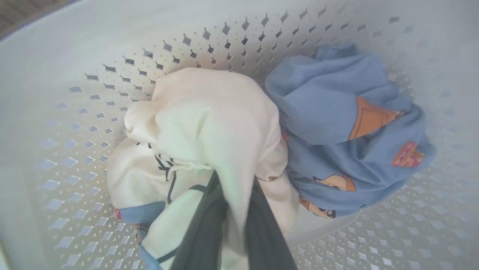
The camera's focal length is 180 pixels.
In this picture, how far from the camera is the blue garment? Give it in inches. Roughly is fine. It's roughly 5 inches from the lens.
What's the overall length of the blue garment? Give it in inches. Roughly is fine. It's about 5 inches long.
